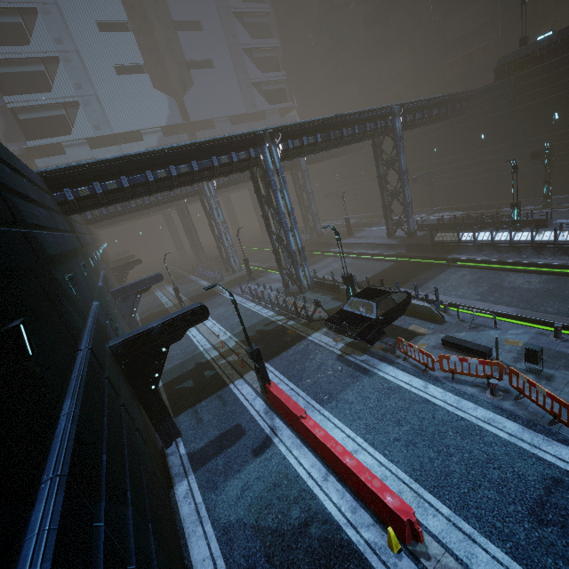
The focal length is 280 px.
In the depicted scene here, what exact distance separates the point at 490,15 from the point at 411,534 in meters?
57.4

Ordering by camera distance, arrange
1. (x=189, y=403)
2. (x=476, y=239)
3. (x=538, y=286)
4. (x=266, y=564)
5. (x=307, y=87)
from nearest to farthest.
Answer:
(x=266, y=564) → (x=189, y=403) → (x=538, y=286) → (x=476, y=239) → (x=307, y=87)

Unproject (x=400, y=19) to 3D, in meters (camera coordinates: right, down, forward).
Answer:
(17.89, -40.93, 43.88)

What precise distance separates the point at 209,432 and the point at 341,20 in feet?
229

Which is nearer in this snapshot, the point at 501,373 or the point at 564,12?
the point at 501,373

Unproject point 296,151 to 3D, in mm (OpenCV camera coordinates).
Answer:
(885, -9804, 20984)

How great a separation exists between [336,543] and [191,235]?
149 ft

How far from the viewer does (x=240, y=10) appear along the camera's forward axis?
55.2m

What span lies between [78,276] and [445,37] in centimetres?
5773

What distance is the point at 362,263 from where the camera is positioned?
95.7 ft

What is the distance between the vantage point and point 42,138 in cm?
4369

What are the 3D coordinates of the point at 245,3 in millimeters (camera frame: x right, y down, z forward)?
(-7553, -54955, 55562)

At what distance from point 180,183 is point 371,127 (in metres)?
16.7

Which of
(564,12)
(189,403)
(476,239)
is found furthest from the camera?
(564,12)

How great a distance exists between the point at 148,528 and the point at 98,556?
8.43 ft

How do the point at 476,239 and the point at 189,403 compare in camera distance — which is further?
the point at 476,239

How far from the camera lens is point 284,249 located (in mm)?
24203

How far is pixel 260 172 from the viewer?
72.7 feet

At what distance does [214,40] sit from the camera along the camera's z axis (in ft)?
176

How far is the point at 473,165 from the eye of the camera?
33.2 metres

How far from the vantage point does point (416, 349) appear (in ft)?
37.8

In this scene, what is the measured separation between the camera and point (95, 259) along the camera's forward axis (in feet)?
79.4

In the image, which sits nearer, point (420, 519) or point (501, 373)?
point (420, 519)
